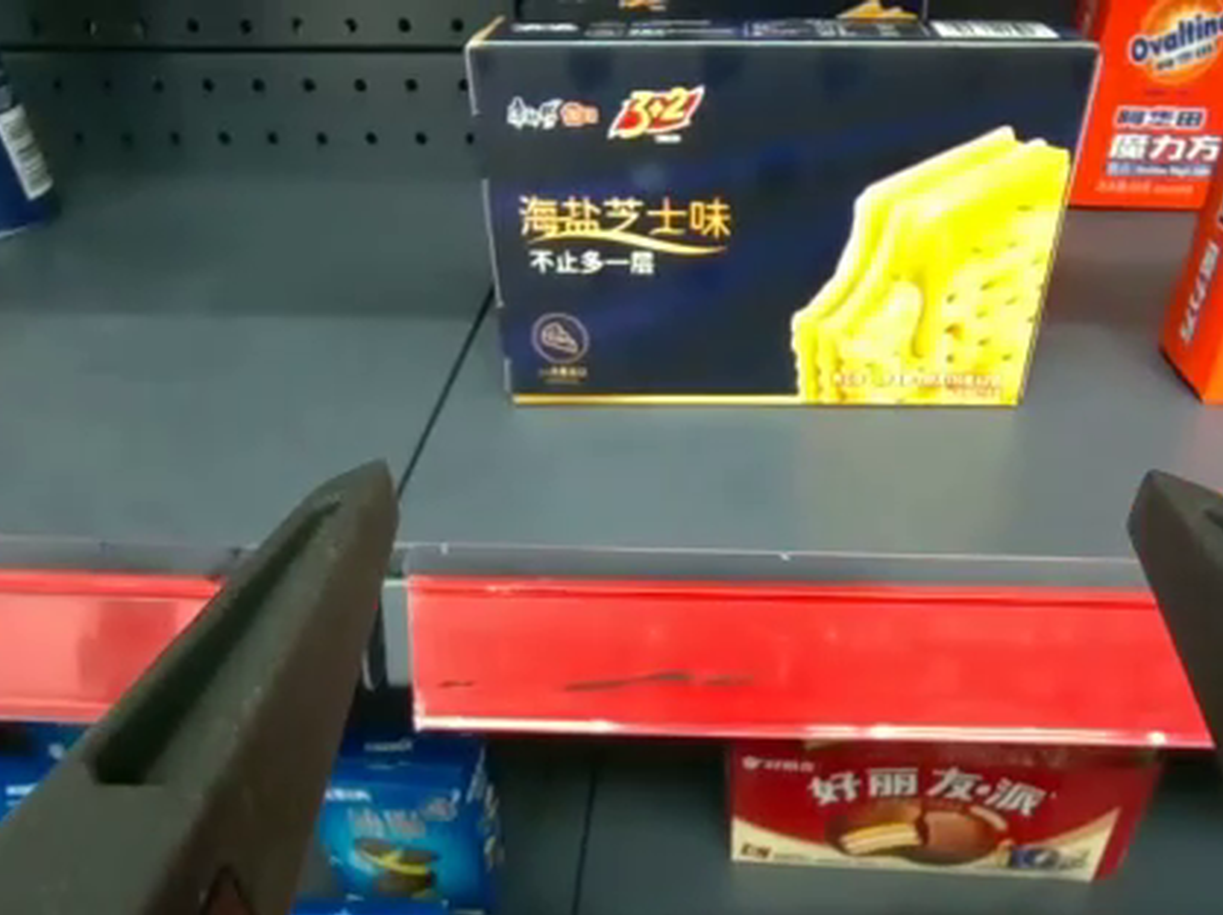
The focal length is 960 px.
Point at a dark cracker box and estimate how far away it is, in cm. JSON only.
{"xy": [784, 212], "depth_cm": 29.1}
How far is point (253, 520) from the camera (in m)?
0.273
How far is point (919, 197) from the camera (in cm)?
28.7
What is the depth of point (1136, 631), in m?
0.257
